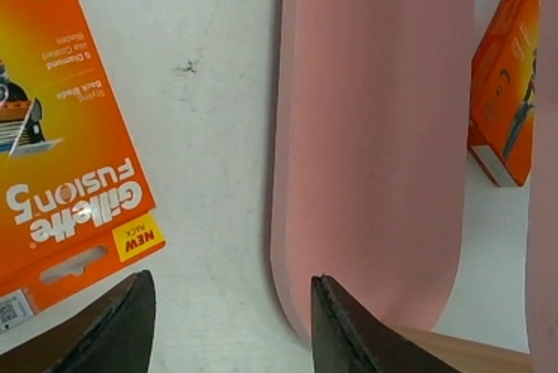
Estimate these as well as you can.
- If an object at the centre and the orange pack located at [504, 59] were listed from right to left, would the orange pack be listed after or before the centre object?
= before
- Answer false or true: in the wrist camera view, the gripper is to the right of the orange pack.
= false
